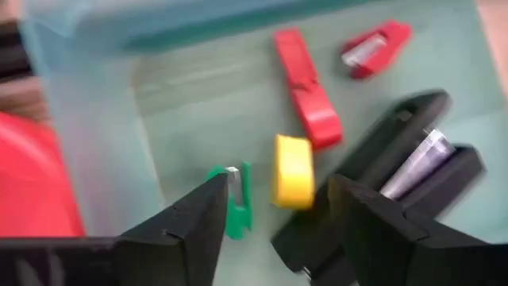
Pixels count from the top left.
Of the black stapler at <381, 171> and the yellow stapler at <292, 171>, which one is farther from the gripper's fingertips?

the black stapler

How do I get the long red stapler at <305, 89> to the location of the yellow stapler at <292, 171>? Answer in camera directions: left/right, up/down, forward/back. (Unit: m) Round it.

left: 0.01 m, down: 0.05 m, back: 0.02 m

